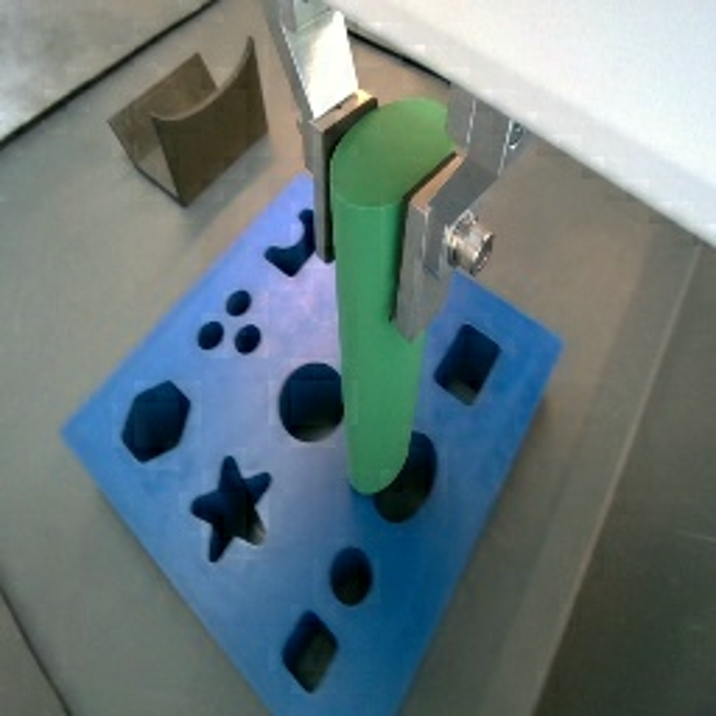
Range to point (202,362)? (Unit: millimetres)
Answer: 286 millimetres
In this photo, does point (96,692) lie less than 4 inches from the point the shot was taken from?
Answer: no
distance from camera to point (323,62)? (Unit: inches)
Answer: 4.8 inches
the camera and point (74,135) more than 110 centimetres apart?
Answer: no
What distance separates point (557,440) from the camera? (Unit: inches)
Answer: 12.0 inches
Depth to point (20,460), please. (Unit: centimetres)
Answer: 31.7 centimetres
